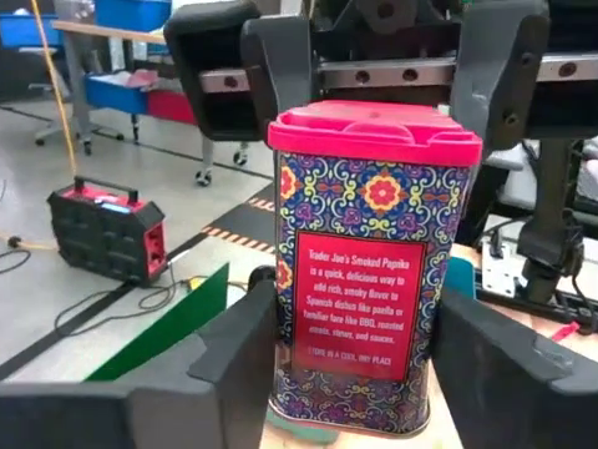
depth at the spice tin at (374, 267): 9 centimeters
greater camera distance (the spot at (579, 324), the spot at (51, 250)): the spot at (51, 250)
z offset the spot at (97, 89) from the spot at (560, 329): 274 centimeters
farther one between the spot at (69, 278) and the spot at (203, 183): the spot at (203, 183)
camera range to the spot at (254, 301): 9 centimeters
